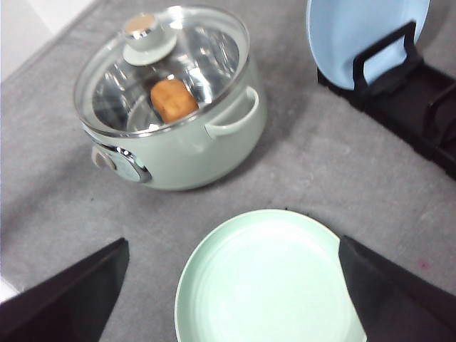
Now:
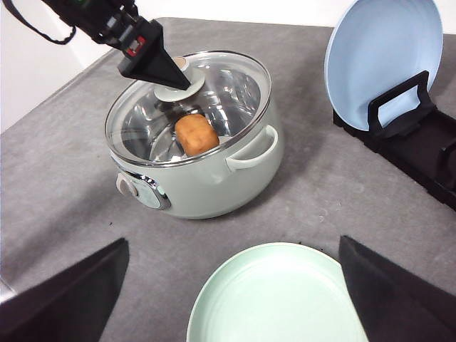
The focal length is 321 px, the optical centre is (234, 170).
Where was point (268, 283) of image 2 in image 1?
[255, 250]
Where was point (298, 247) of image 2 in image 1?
[285, 213]
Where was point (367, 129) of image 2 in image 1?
[352, 87]
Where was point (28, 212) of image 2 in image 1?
[5, 192]
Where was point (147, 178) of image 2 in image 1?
[123, 150]
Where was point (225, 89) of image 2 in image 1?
[201, 50]
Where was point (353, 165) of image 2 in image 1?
[339, 126]
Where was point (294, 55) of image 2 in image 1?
[276, 11]
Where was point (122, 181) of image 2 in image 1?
[98, 154]
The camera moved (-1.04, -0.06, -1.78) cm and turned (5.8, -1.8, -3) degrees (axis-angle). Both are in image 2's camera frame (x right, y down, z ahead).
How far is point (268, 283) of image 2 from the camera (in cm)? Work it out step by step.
Same point in image 1: (255, 250)
Lens distortion: small
Corrected for the turn = (255, 250) rotated by (-5.8, 1.8, 3) degrees = (261, 287)
Parallax in x = 261 - 268 = -7 px, too small to triangulate
Estimated depth ~ 38.7 cm
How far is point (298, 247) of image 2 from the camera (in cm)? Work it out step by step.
Same point in image 1: (285, 213)
Lens distortion: small
Corrected for the turn = (285, 213) rotated by (-5.8, 1.8, 3) degrees = (293, 250)
Parallax in x = 293 - 298 = -5 px, too small to triangulate
Estimated depth ~ 39.2 cm
